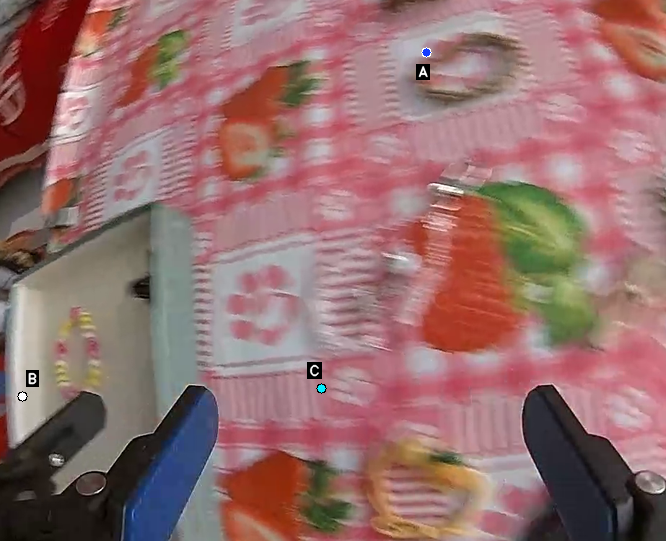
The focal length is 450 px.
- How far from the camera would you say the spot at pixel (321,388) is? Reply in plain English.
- Looks like 21.5 cm.
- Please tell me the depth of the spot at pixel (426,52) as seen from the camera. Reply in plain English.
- The depth is 23.7 cm.
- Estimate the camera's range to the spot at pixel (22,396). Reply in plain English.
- Approximately 30.3 cm.
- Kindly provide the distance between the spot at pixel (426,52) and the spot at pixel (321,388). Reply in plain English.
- The distance is about 19.8 cm.
